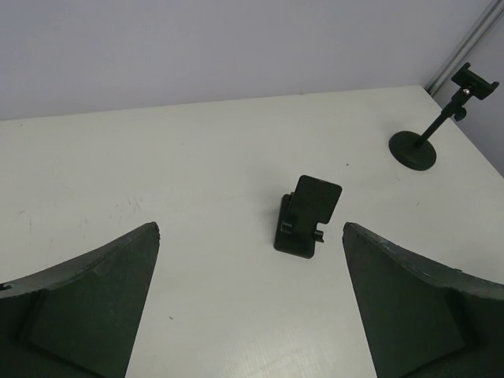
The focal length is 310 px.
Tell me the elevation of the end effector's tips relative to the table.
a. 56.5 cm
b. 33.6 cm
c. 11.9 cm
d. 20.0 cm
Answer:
b
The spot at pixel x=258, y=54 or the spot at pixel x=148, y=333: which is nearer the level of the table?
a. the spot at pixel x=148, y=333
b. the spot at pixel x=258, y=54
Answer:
a
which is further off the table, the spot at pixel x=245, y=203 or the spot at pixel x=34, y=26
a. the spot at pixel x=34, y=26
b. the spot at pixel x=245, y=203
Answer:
a
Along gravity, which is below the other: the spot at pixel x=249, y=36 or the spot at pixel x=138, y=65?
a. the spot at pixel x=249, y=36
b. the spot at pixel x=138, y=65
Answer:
b
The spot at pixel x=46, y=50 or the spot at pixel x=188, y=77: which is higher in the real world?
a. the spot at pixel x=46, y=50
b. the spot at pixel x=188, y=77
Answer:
a
